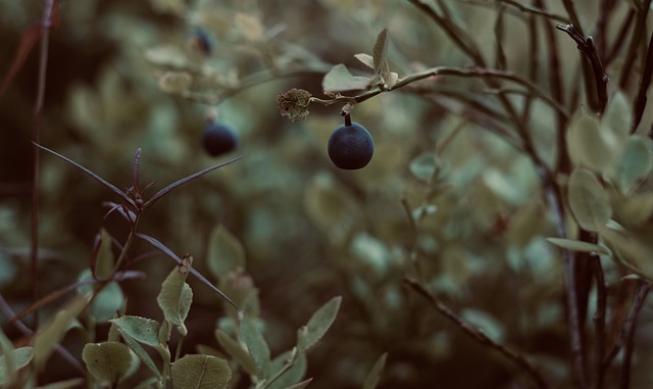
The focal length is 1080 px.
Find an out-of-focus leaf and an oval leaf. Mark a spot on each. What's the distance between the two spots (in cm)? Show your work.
Out-of-focus leaf: at (56, 329), depth ≈ 16.8 cm
Oval leaf: at (588, 200), depth ≈ 18.5 cm
Offset in the image plane ≈ 8.9 cm
Depth offset = 18.5 - 16.8 = 1.7 cm
Distance = √(offset in the image plane² + depth offset²) = √(8.9² + 1.7²) = 9.1 cm
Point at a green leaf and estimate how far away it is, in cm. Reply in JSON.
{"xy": [176, 298], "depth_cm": 19.6}
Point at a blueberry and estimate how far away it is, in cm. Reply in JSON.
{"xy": [350, 146], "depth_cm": 20.0}
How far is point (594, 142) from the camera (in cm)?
17.9
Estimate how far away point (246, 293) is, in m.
0.247
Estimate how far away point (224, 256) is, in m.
0.260
